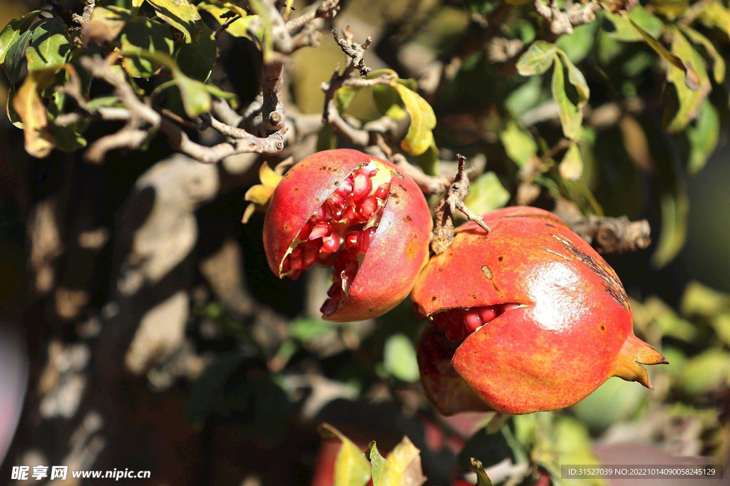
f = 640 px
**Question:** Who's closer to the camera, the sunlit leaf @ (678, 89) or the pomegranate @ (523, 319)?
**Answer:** the pomegranate

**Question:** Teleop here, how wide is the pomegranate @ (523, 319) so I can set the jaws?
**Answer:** 8.3 cm

